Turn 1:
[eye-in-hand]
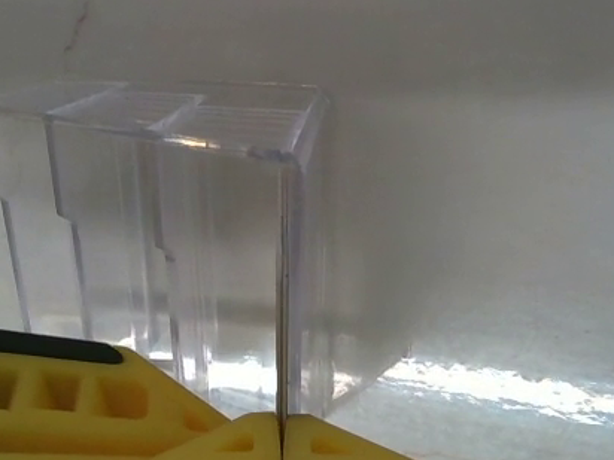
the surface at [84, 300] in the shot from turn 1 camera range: 210 mm
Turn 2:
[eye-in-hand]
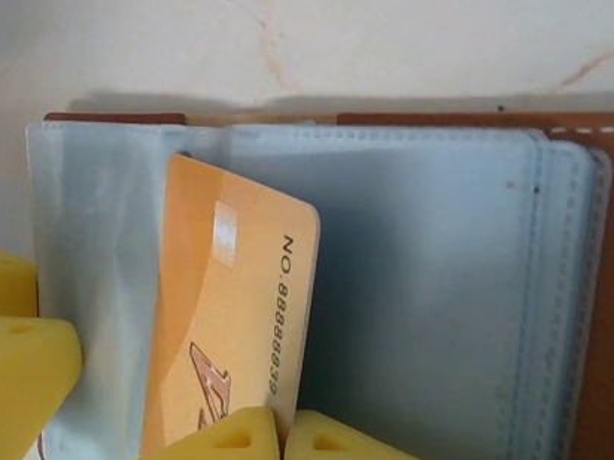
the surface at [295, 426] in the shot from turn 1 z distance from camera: 85 mm
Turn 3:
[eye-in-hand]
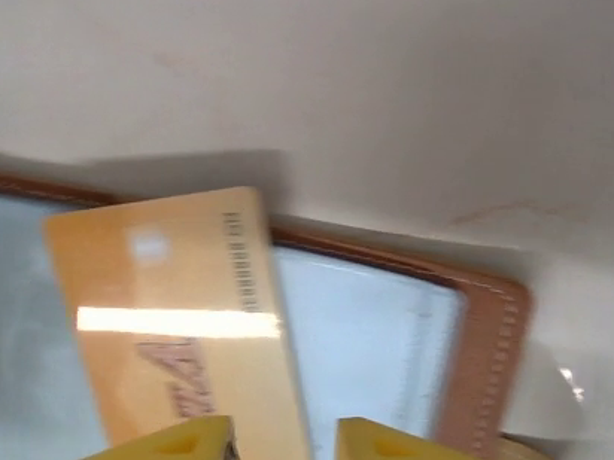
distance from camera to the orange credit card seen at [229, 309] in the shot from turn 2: 103 mm
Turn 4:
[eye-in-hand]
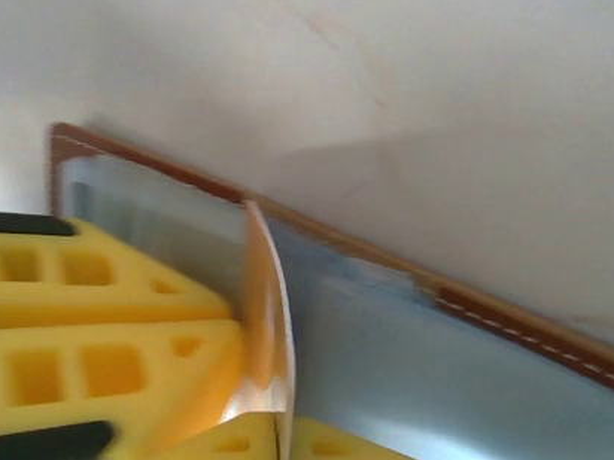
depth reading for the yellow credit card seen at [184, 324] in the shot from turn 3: 138 mm
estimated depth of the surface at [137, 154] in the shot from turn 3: 144 mm
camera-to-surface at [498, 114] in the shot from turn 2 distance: 88 mm
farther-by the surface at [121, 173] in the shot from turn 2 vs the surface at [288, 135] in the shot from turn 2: 26 mm
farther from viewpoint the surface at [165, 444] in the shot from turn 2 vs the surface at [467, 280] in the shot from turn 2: The surface at [165, 444] in the shot from turn 2
